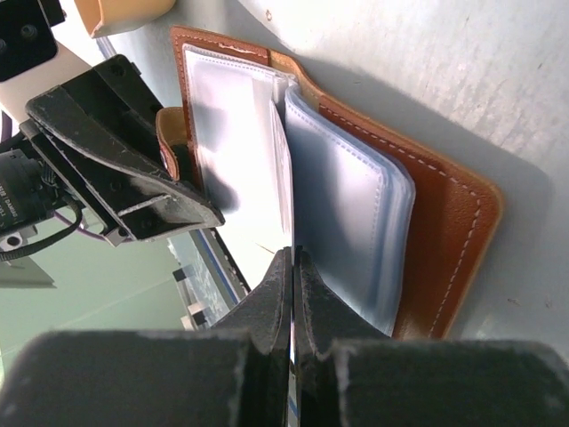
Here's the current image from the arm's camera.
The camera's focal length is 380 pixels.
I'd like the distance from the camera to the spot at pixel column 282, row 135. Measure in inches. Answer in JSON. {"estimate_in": 5.2}
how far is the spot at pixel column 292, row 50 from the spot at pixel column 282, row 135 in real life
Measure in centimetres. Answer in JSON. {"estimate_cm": 2.9}
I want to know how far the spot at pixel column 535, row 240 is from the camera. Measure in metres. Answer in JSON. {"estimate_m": 0.076}
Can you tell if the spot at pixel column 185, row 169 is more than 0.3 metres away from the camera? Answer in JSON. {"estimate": false}
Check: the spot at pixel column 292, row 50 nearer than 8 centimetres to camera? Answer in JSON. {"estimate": false}
